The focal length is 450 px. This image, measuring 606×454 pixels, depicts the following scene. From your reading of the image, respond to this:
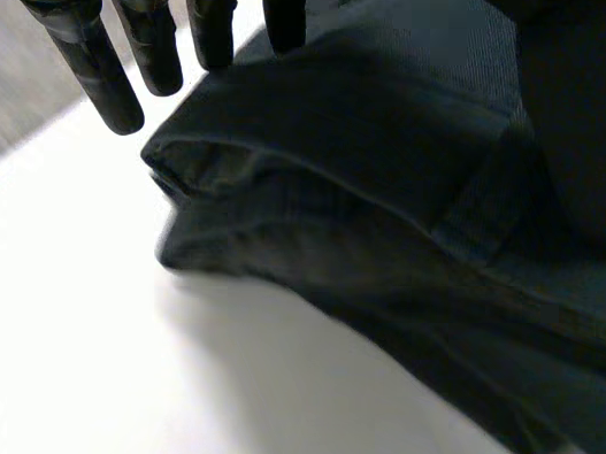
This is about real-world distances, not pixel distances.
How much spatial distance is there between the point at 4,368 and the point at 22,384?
2.1 cm

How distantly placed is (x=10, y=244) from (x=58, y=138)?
0.696ft

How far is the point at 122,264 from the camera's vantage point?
23.4cm

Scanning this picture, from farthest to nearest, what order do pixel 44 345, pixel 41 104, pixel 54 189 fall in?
1. pixel 41 104
2. pixel 54 189
3. pixel 44 345

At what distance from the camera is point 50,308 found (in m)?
0.231

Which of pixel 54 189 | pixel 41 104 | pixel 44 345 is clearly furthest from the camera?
pixel 41 104

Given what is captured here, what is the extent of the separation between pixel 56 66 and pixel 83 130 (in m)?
0.163

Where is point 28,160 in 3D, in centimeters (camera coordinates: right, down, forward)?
(-28.6, -6.9, 46.7)

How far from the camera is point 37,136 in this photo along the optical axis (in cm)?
54.4

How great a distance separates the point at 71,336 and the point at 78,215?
118 mm

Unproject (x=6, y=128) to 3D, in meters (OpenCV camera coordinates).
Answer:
(-0.355, -0.118, 0.537)

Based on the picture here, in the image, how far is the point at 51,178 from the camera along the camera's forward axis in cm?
38.3

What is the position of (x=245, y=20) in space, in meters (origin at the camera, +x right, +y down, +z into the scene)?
(-0.068, -0.243, 0.533)

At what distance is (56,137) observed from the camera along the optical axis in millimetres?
491

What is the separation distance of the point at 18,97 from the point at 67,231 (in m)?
0.351

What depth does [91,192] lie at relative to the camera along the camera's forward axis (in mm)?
322

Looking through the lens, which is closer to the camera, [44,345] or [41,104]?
[44,345]

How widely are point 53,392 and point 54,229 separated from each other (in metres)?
0.147

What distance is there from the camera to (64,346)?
8.02 inches

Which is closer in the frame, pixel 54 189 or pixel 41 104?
pixel 54 189

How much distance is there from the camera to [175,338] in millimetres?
186

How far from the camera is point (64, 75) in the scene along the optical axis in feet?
1.859
